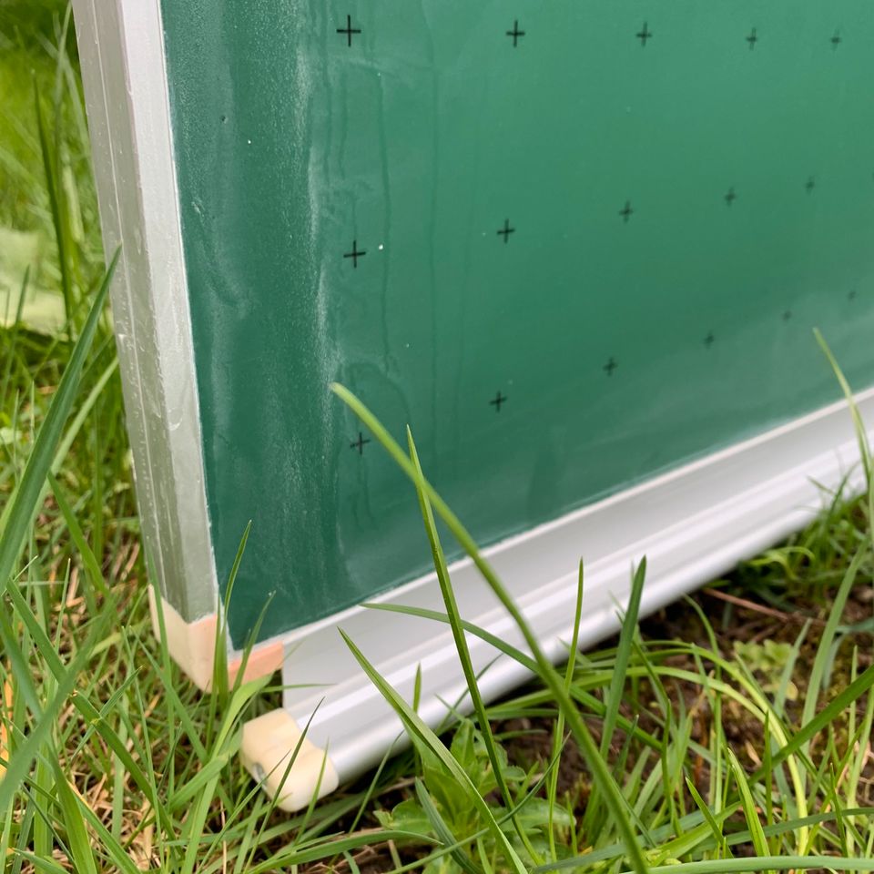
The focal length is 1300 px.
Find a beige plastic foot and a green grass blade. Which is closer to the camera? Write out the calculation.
Beige plastic foot: pixel (204, 647), depth: about 37.4 cm
Green grass blade: pixel (462, 646), depth: about 28.5 cm
Compare the depths: 28.5 < 37.4
Closer to the camera: green grass blade
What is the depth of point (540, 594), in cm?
45.4
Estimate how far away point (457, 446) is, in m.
0.41
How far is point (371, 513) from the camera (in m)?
0.39
